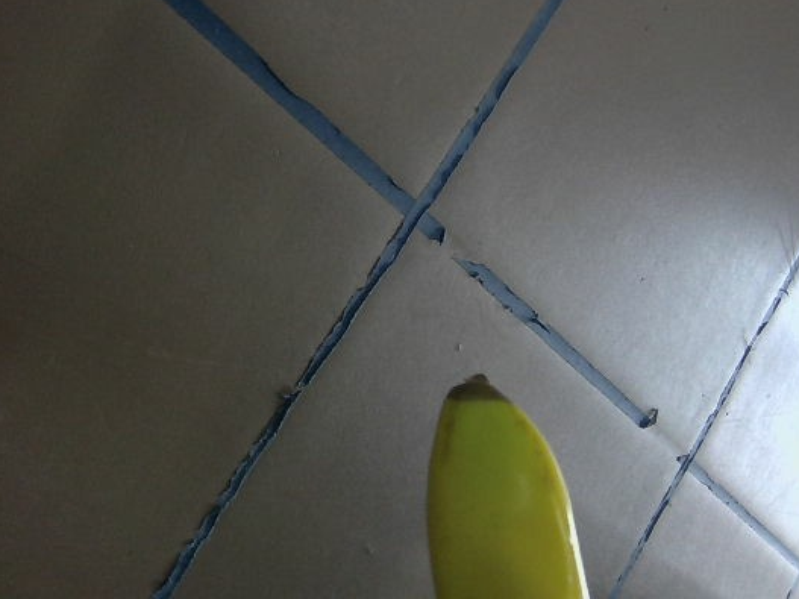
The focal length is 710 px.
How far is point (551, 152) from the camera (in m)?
0.41
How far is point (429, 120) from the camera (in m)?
0.35
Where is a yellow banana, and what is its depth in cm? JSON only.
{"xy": [504, 542], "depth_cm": 17.3}
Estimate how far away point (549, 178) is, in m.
0.41
